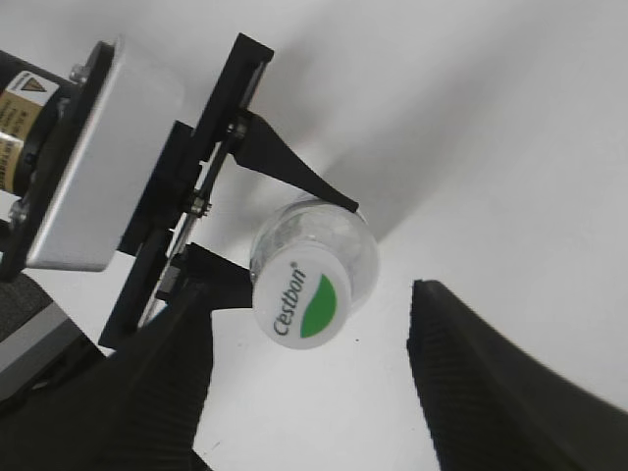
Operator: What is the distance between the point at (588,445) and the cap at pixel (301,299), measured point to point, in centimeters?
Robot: I get 10 cm.
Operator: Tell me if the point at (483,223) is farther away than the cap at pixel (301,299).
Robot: Yes.
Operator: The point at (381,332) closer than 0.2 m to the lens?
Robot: No.
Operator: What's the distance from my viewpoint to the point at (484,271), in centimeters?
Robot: The point at (484,271) sits about 32 cm away.
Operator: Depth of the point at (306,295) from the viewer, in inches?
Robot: The camera is 6 in from the point at (306,295).
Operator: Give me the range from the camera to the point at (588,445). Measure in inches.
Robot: Roughly 2 in.
